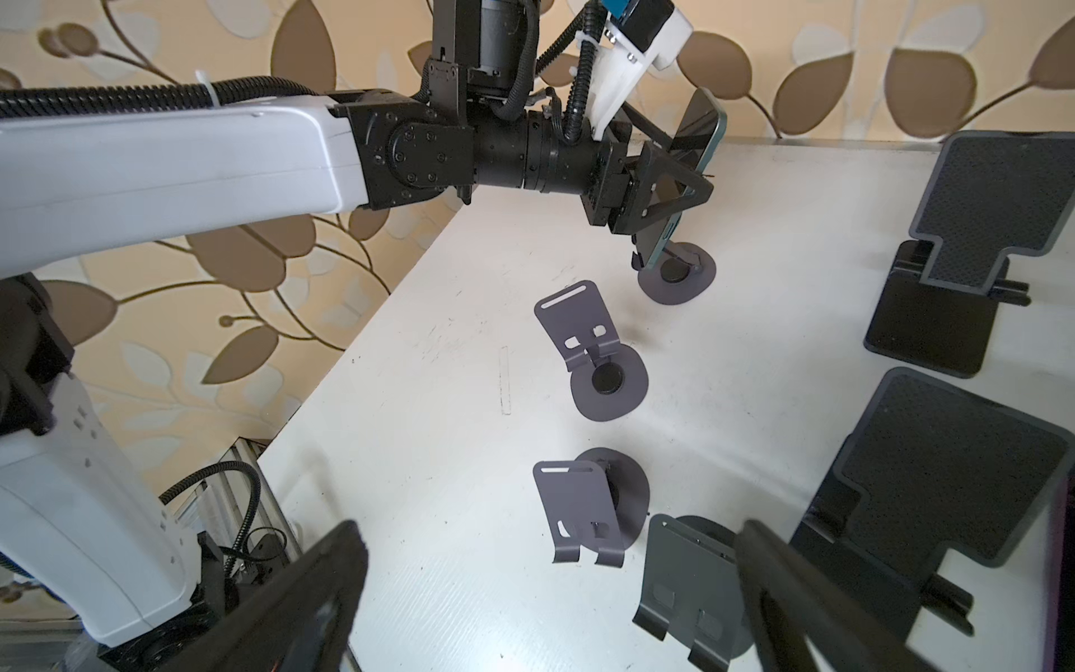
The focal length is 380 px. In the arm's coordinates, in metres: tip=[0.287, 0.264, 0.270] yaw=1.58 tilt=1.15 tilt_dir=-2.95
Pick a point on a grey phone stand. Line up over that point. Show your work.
Grey phone stand: pixel (678, 273)
Spot straight below the gripper: (664, 593)
Offset right in the image ≈ 0.063 m
Offset up in the image ≈ 0.288 m
Image right, in the arm's axes = (cos(yaw), sin(yaw)) = (cos(1.58), sin(1.58)) = (-0.009, 1.000)
Image up, in the arm's axes = (-sin(yaw), cos(yaw)) = (-1.000, -0.009)
Move = offset right × image right + offset up × image up = 0.063 × (-0.009, 1.000) + 0.288 × (-1.000, -0.009) = (-0.289, 0.060) m
Target = tip + move = (0.287, 0.264) + (-0.289, 0.060) = (-0.002, 0.324) m
Length of the move = √((-0.289)² + 0.060²) = 0.295 m
Already lined up (within 0.02 m)? 0.295 ≥ 0.02, so no
